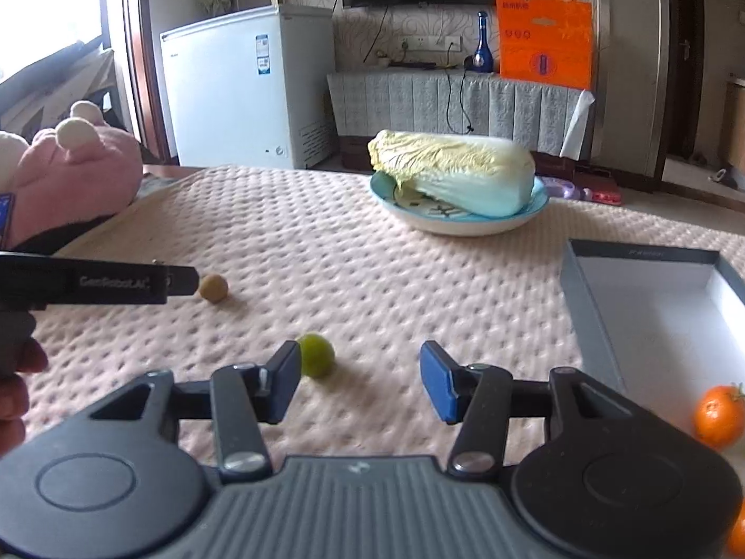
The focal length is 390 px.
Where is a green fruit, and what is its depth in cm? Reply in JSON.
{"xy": [317, 352], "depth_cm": 22.9}
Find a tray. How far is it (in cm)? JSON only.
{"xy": [668, 323], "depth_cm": 23.8}
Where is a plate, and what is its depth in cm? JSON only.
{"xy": [434, 218], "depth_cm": 35.8}
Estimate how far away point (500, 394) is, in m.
0.078
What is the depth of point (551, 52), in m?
1.305
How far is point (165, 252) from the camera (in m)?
0.385
